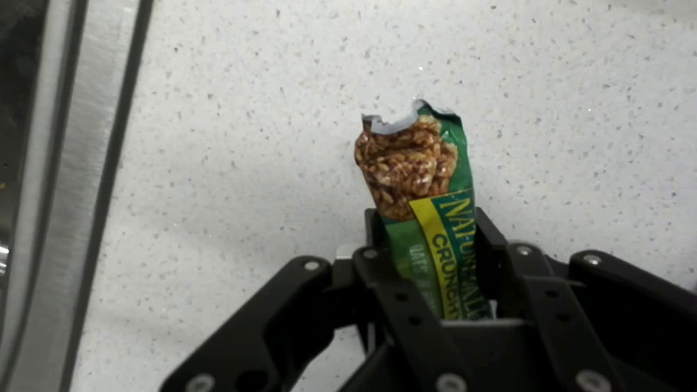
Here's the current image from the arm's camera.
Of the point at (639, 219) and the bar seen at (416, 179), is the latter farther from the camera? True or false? false
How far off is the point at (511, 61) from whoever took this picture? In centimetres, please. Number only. 20.0
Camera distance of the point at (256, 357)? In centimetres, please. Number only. 8.4
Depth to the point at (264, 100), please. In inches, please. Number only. 8.1
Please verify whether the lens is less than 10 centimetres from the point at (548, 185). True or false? false
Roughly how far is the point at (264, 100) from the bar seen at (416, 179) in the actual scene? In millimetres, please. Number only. 103
